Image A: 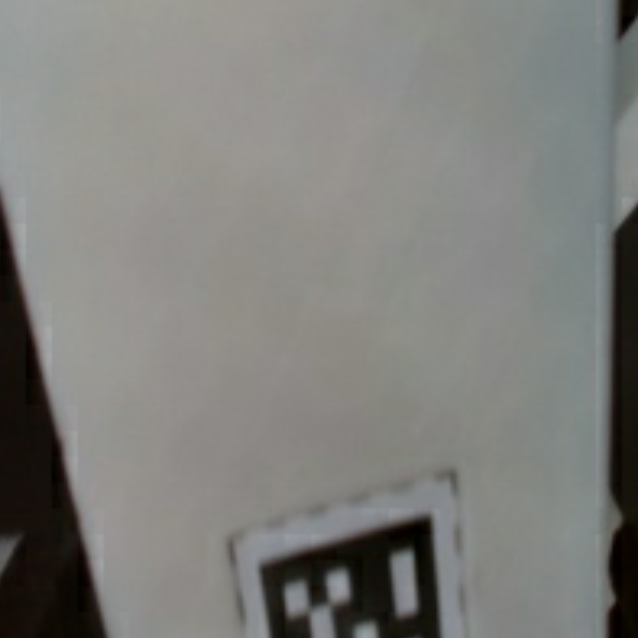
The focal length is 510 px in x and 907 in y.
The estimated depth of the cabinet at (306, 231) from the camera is 1.7 inches.
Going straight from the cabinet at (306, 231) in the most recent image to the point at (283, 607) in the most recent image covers 1.2 inches.
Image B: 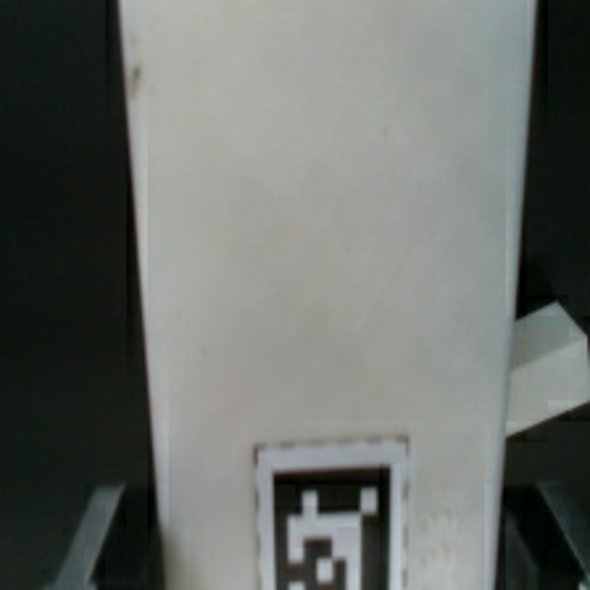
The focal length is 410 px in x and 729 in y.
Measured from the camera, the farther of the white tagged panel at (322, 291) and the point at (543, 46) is the point at (543, 46).
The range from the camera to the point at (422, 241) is 2.5 inches.
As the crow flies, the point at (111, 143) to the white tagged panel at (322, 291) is 8.2 inches.
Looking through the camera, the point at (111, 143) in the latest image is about 9.3 inches away.
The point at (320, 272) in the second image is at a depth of 2.5 inches.
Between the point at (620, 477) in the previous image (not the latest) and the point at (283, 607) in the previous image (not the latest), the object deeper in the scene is the point at (620, 477) in the previous image (not the latest).
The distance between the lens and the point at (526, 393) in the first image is 2.1 inches.
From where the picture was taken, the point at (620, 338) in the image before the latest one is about 9.2 inches away.
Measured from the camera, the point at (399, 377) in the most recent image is 2.6 inches away.
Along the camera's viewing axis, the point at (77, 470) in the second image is 10.8 inches out.
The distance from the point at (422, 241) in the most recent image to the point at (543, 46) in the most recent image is 7.6 inches.
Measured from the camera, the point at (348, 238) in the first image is 1.8 inches away.
